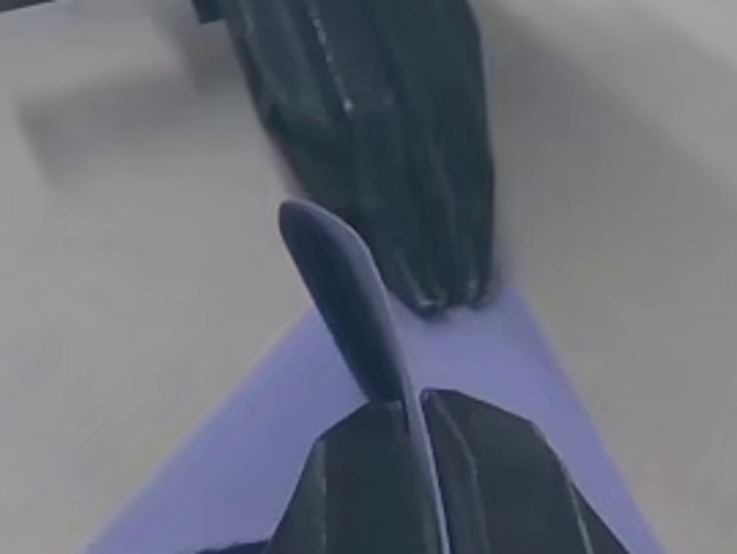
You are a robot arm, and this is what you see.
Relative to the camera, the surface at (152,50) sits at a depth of twenty-one centimetres.
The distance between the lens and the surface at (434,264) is fifteen centimetres.
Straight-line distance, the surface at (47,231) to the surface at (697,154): eleven centimetres.
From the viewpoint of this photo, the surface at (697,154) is nineteen centimetres away.
